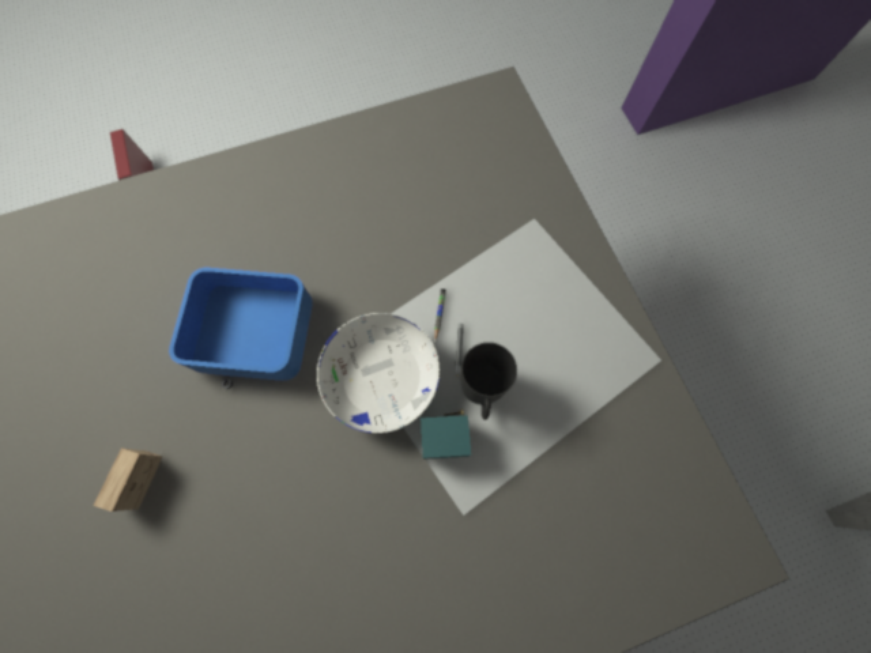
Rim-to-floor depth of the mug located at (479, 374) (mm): 117
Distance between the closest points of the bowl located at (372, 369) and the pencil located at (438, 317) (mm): 31
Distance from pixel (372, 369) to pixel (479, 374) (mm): 197
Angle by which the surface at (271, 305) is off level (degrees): 0
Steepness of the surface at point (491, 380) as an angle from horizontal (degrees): 0
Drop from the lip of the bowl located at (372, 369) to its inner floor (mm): 52
